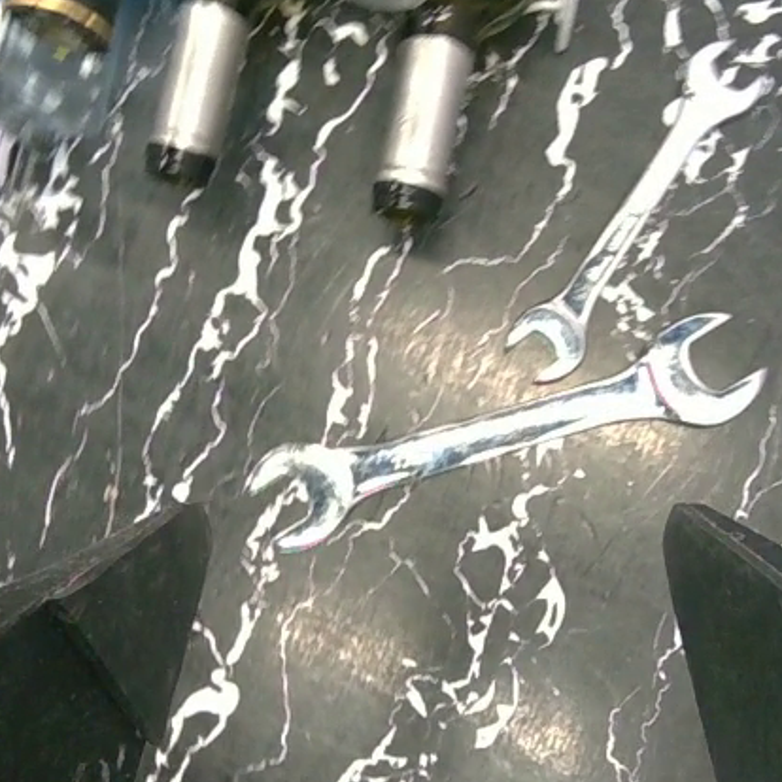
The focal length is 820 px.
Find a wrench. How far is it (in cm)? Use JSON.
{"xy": [718, 101], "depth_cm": 36.0}
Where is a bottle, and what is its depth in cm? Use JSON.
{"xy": [186, 152], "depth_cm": 32.0}
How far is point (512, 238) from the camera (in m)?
0.363
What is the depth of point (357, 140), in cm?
37.0
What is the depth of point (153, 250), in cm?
37.1
